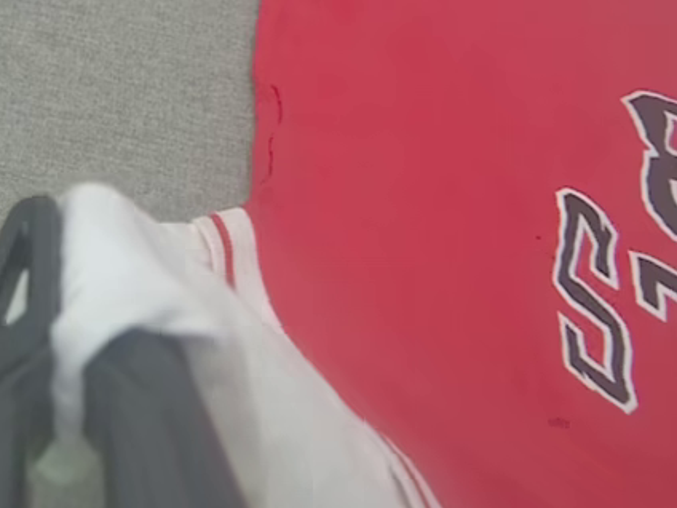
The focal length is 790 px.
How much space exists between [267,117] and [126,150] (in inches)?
2.05

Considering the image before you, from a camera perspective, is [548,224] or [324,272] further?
[548,224]

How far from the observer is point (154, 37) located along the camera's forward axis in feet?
0.881

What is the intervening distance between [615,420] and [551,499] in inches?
1.39

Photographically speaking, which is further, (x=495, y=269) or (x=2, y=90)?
(x=495, y=269)

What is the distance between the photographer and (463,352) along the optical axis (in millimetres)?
236

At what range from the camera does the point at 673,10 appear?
42.8cm

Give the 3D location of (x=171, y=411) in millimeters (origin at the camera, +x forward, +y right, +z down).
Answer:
(70, -15, 14)

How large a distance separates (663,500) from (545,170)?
112 mm

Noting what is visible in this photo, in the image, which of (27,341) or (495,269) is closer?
(27,341)

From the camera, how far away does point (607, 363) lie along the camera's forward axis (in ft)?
0.827

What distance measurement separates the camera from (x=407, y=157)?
27.5 cm

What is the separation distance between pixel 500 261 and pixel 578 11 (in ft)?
0.595

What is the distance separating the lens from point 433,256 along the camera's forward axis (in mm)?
252

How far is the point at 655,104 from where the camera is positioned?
0.354 meters

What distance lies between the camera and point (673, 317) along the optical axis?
27.3cm

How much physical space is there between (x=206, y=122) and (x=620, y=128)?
16.5cm

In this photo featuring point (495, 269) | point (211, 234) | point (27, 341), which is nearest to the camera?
point (27, 341)

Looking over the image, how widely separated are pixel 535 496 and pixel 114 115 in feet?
0.506

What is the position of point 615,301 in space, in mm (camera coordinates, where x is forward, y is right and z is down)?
(269, 80, 13)

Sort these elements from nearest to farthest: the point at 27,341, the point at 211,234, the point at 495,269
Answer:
1. the point at 27,341
2. the point at 211,234
3. the point at 495,269

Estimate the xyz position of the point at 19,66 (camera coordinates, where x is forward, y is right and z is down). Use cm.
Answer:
(23.5, -10.1, -6.1)

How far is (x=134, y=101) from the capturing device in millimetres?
244
